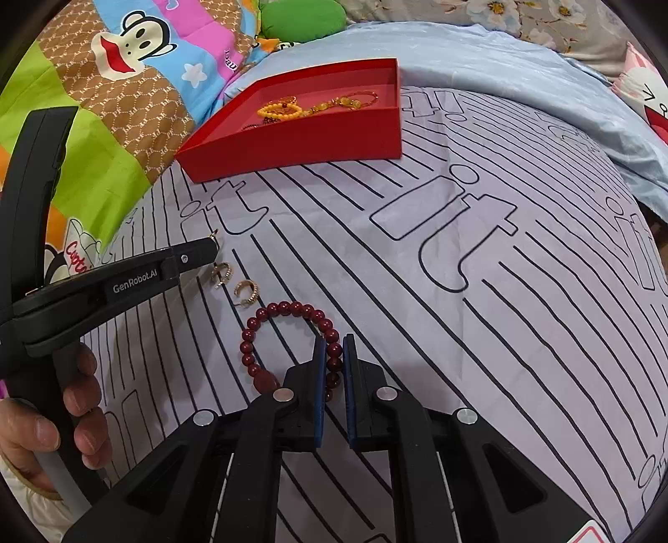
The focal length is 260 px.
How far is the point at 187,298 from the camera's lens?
6.90 inches

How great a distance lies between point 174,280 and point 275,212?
0.111 meters

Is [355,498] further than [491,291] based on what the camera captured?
No

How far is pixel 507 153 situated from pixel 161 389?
1.150 ft

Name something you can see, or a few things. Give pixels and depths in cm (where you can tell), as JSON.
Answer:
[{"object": "dark red bead bracelet", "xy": [288, 310]}, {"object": "pale grey sheet", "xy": [480, 216], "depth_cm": 15.5}]

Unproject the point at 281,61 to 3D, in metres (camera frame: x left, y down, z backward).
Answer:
(0.126, -0.515, -0.434)

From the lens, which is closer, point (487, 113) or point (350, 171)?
point (350, 171)

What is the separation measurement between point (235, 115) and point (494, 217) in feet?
1.202

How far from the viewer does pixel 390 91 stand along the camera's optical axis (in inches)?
11.61

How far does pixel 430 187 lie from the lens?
0.177m

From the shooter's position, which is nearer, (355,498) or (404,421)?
(404,421)

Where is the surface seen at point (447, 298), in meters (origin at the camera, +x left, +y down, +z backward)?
(-0.062, 0.010, -0.133)

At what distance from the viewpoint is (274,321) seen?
15.1 cm

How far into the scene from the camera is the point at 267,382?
124 millimetres

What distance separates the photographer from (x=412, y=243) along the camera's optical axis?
15.6cm

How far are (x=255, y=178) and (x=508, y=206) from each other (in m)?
0.226

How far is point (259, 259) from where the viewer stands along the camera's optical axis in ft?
0.581

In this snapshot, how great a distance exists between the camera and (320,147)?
204 millimetres
